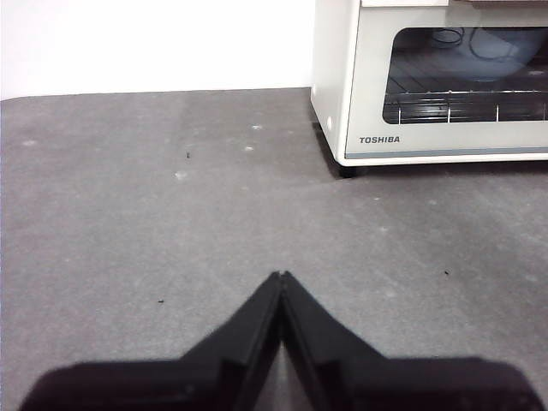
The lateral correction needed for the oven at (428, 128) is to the right.
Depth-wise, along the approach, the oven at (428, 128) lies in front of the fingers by 0.286m.
